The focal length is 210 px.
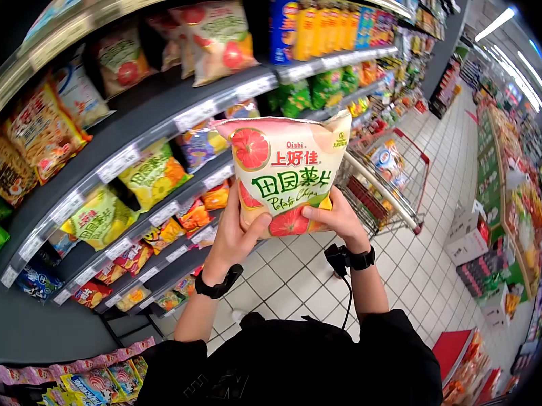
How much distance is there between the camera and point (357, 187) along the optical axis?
1.058m

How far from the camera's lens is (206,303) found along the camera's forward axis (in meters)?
0.337

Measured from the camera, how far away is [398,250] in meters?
1.658

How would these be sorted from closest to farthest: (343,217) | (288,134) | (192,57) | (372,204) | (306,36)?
(288,134)
(343,217)
(192,57)
(306,36)
(372,204)

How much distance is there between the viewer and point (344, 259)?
0.376 metres

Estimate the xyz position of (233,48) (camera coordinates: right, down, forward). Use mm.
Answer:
(-76, -347, 371)

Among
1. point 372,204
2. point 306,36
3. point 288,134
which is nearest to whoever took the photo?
point 288,134

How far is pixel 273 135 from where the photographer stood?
0.236 m

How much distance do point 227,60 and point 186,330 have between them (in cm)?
57.5

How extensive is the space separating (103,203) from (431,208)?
2785 mm

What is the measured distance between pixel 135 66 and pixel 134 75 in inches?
1.15

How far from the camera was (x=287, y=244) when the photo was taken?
5.305 ft

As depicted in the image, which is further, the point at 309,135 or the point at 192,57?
the point at 192,57

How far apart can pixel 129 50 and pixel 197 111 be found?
296 mm

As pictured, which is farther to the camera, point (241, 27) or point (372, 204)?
point (372, 204)

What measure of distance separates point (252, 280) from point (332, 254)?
1201mm

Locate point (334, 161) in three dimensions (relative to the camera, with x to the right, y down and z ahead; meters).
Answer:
(0.086, -0.055, 0.269)

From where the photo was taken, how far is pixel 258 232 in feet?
0.992

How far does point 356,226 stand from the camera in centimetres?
33.1

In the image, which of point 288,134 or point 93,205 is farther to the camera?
point 93,205

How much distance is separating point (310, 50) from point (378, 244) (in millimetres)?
1640

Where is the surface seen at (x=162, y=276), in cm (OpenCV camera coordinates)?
(-52.4, 36.3, 87.6)

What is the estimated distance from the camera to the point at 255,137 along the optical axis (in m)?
0.233
